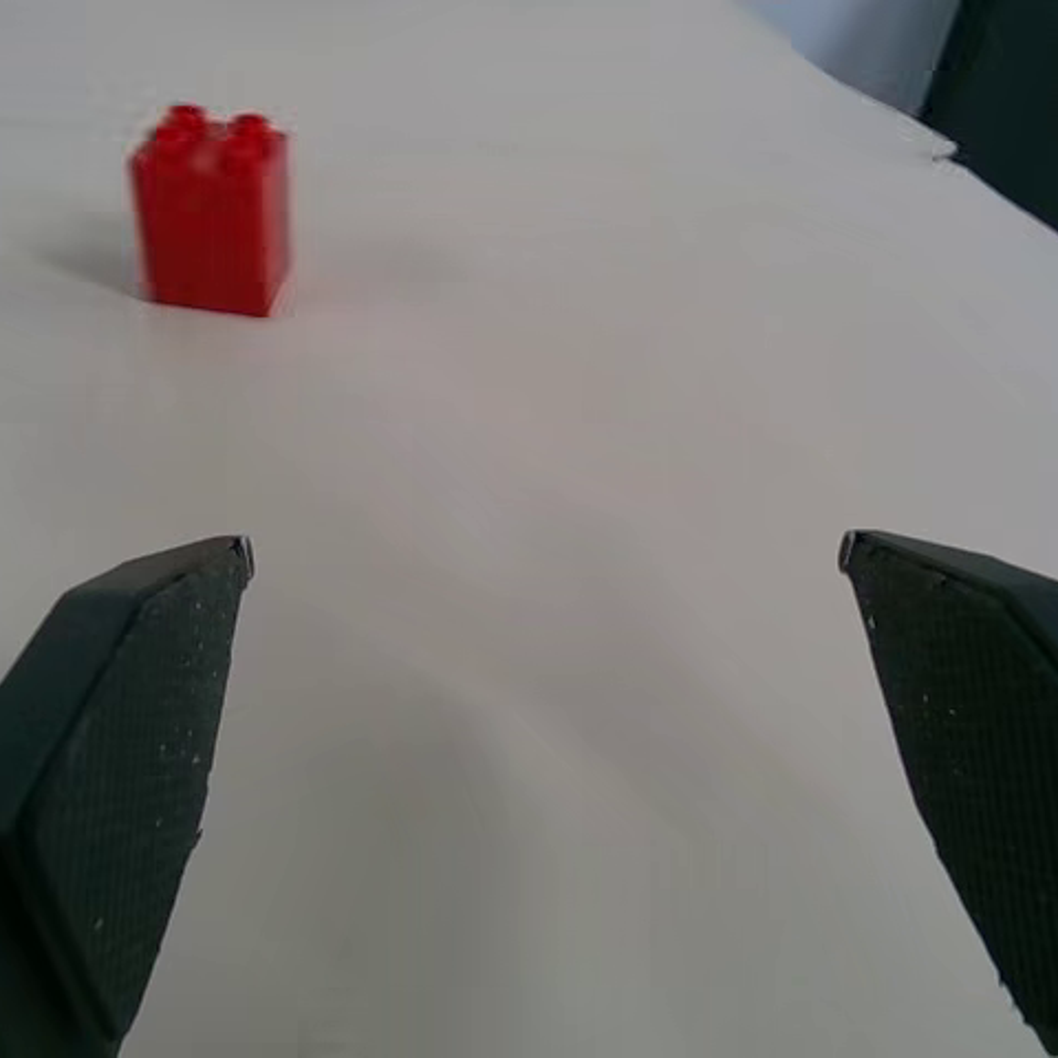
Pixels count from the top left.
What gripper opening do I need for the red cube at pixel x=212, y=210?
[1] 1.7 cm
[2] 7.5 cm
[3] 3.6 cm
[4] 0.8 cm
3
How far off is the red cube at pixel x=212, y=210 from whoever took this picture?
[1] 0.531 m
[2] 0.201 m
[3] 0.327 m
2
